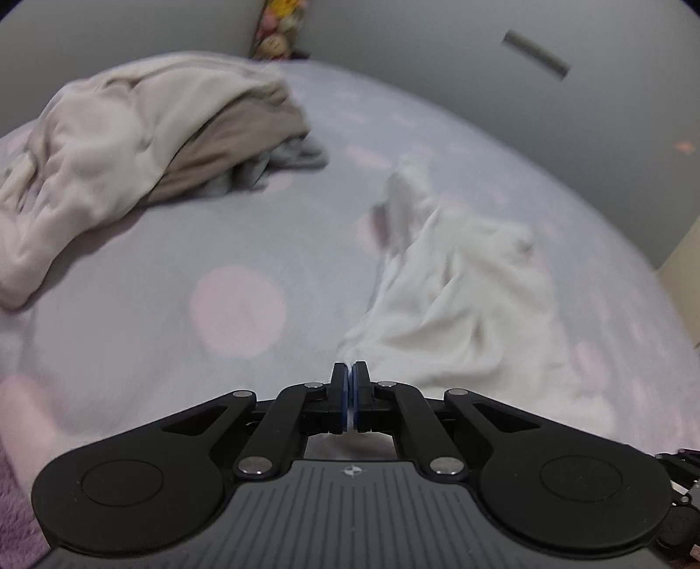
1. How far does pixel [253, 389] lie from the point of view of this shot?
18.2cm
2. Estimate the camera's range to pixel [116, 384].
14.4cm
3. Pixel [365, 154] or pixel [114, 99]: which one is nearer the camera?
Pixel [114, 99]
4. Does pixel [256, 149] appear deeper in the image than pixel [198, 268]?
Yes
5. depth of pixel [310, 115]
54.7cm
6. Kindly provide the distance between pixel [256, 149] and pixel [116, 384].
24.5cm
